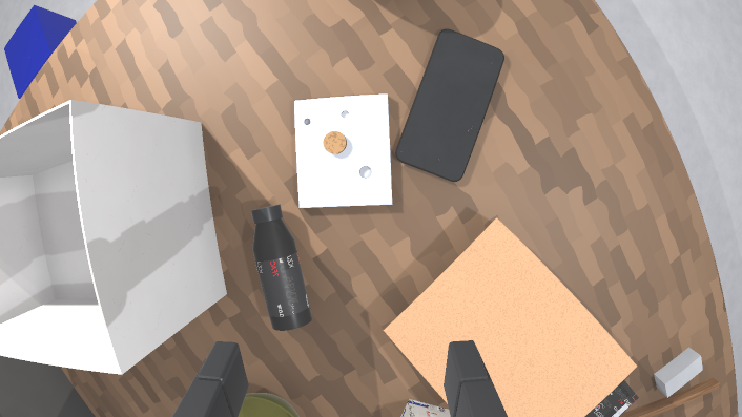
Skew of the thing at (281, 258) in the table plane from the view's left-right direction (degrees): 80°
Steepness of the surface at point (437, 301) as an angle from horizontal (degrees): 25°
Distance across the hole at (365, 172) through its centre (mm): 12 millimeters
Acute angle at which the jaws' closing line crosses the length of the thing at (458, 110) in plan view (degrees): 69°
